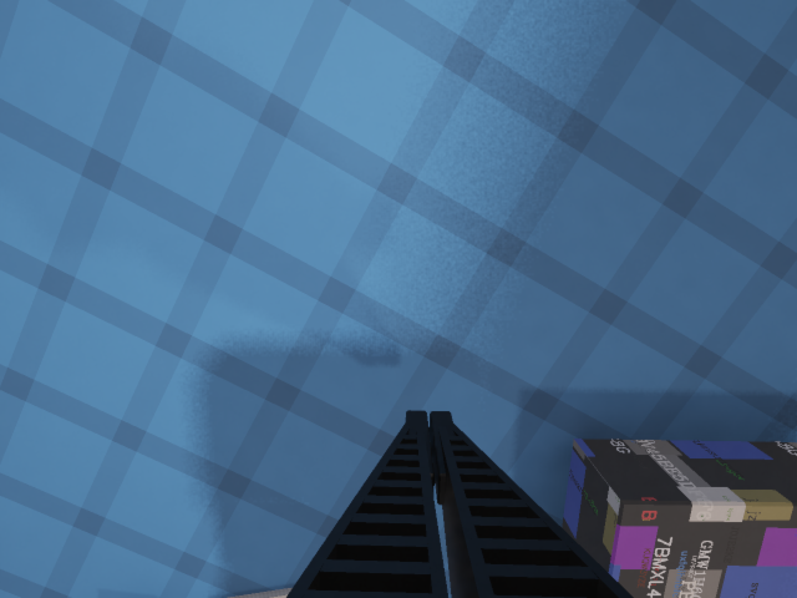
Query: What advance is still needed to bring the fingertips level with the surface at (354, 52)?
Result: 2 centimetres
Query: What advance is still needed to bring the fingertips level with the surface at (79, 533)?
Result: 2 centimetres
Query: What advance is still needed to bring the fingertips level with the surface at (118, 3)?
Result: 2 centimetres
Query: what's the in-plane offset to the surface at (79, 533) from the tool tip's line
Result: 13 centimetres left, 6 centimetres down
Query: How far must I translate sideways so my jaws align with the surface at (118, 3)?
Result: 9 centimetres left
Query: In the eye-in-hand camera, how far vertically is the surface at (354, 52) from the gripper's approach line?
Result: 11 centimetres up
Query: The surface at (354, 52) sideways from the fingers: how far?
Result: 2 centimetres left
